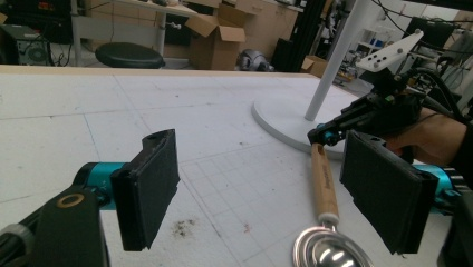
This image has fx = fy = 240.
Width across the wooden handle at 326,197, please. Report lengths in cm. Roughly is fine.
It's about 2 cm across.
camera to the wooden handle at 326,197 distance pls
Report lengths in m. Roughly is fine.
About 0.25 m from the camera.
